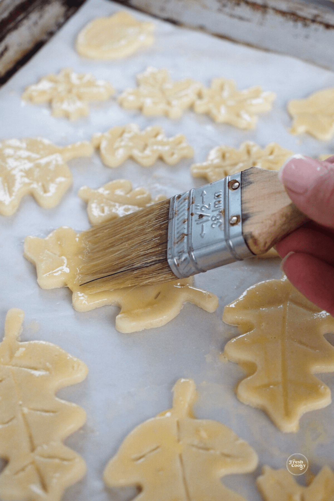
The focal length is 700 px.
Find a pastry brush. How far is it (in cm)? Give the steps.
Position in the image: (189, 233)
Opposite edges: (79, 269), (290, 201)
Size in pixels = √((290 − 79)² + (269 − 201)²) = 222 px
Physical size ≈ 8.3 cm
Depth = focal length × physical size / size in pixels = 700 × 8.3 / 222 = 26.2 cm
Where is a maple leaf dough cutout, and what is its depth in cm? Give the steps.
Position in the image: (127, 298)
Opposite edges: (24, 252), (210, 312)
Size in pixels = √((210 − 24)² + (312 − 252)²) = 195 px
Physical size ≈ 8.0 cm
Depth = focal length × physical size / size in pixels = 700 × 8.0 / 195 = 28.7 cm
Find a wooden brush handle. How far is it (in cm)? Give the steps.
Position in the image: (266, 210)
Opposite edges: (258, 167), (272, 245)
Size in pixels = √((272 − 258)² + (245 − 167)²) = 79 px
Physical size ≈ 2.8 cm
Depth = focal length × physical size / size in pixels = 700 × 2.8 / 79 = 24.8 cm
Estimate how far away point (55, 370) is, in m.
0.261
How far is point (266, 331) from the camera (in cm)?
27.3
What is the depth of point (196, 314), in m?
0.284
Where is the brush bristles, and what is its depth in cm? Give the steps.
Position in the image: (127, 251)
Opposite edges: (79, 282), (167, 224)
Size in pixels = √((167 − 79)² + (282 − 224)²) = 105 px
Physical size ≈ 4.2 cm
Depth = focal length × physical size / size in pixels = 700 × 4.2 / 105 = 28.0 cm
